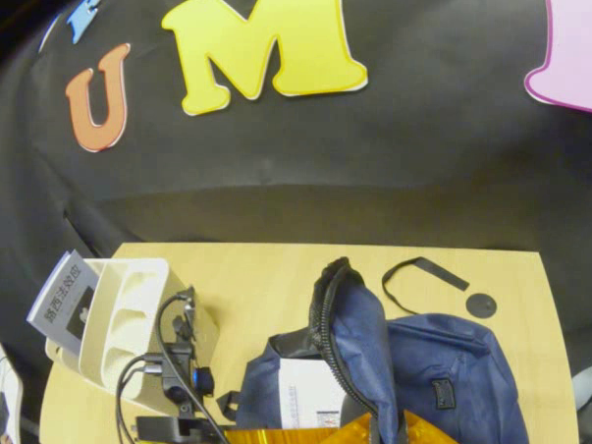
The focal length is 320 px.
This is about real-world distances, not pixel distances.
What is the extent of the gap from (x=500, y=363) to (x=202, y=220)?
675 millimetres

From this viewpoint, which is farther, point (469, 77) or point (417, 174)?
point (417, 174)

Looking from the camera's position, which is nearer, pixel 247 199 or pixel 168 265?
pixel 168 265

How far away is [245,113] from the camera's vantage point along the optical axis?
52.3 cm

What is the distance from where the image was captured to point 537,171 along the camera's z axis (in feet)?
1.209

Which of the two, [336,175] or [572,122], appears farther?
[336,175]

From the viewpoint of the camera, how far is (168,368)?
291 mm

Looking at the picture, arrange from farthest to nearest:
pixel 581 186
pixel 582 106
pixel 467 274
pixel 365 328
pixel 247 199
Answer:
pixel 247 199 → pixel 467 274 → pixel 581 186 → pixel 582 106 → pixel 365 328

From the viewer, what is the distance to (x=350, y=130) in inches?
18.49

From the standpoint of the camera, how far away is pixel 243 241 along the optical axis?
2.428 ft

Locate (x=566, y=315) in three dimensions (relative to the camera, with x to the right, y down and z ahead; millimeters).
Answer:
(613, 226, 496)

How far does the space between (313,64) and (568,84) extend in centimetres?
35.4

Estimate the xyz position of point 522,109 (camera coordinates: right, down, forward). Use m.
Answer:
(0.278, -0.191, 0.321)

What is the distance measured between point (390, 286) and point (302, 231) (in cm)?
22.5

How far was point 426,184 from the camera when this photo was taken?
18.64 inches

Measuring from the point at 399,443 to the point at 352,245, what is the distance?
1.856 ft

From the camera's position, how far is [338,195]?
55.6 cm

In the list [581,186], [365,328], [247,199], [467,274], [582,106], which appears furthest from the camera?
[247,199]

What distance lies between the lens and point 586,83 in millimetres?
245

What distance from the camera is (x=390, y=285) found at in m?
0.532

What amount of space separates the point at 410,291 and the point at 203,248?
1.666 feet

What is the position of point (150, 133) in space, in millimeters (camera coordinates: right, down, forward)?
(-327, -226, 614)

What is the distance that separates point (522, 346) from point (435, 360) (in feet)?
0.534
